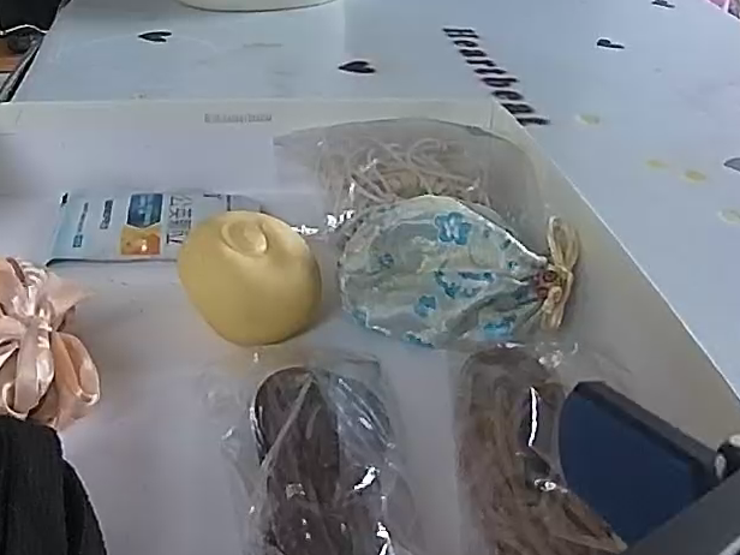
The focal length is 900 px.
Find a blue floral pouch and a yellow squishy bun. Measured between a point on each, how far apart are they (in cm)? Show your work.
Blue floral pouch: at (435, 272), depth ≈ 33.5 cm
Yellow squishy bun: at (249, 278), depth ≈ 32.7 cm
Gap in the image plane ≈ 7.0 cm
Depth gap = 33.5 - 32.7 = 0.8 cm
Distance = √(gap in the image plane² + depth gap²) = √(7.0² + 0.8²) = 7.0 cm
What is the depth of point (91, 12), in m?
0.786
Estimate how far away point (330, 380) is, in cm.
29.7
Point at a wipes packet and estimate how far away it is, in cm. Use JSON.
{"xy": [135, 226], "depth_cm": 40.6}
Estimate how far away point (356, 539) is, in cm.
23.4
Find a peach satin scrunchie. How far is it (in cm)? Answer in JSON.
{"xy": [23, 338], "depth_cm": 28.7}
